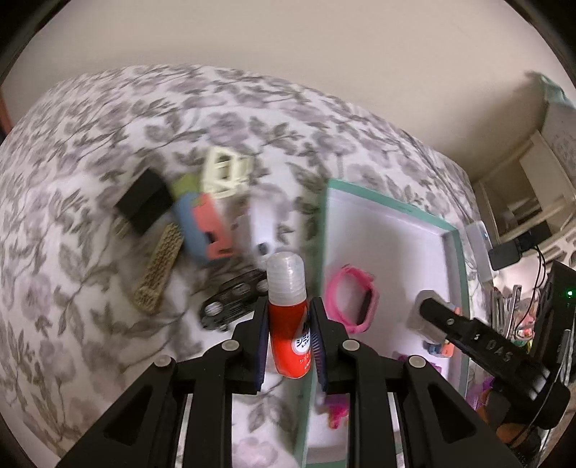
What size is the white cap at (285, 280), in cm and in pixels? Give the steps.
Physical span: about 2.7 cm
Opposite edges: (283, 252), (288, 306)
Span in the image = sqrt((288 - 283)^2 + (306 - 252)^2) = 54 px
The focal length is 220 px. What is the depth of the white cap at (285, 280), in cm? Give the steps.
Depth = focal length * physical span / span in the image = 220 * 2.7 / 54 = 11.0 cm
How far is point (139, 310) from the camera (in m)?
0.164
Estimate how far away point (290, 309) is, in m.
0.107
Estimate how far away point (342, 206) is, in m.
0.263
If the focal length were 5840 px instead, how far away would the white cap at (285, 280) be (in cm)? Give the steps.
Depth = focal length * physical span / span in the image = 5840 * 2.7 / 54 = 292.0 cm
